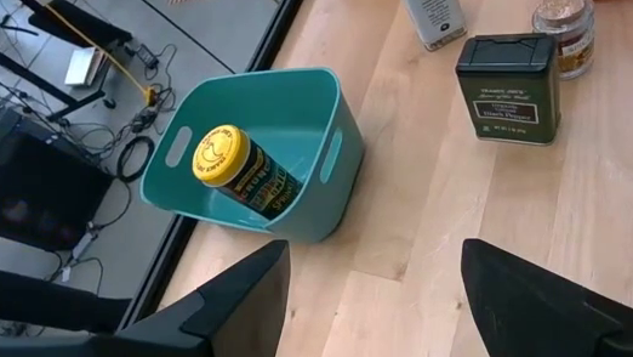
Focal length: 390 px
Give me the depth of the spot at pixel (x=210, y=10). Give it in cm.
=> 271.8 cm.
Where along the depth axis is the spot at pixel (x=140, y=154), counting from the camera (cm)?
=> 230.9 cm.
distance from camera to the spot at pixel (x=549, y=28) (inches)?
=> 10.7 in.
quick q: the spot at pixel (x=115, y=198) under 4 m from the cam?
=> Yep.
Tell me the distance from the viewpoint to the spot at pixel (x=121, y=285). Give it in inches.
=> 73.0 in.
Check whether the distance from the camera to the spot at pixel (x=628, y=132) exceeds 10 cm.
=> Yep.
